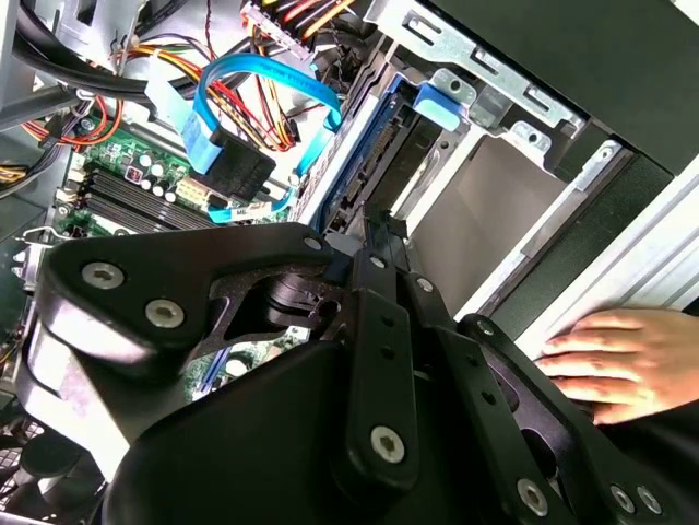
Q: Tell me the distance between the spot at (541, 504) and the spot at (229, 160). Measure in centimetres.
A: I get 9.3 cm.
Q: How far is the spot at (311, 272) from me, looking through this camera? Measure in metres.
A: Looks like 0.111 m.
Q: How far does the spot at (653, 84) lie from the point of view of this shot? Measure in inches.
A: Approximately 5.5 in.
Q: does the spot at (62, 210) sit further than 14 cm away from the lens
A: Yes.
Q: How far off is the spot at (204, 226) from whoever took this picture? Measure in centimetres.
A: 32.8 cm or so.
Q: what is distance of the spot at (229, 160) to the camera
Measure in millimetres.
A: Somewhere near 104 mm.
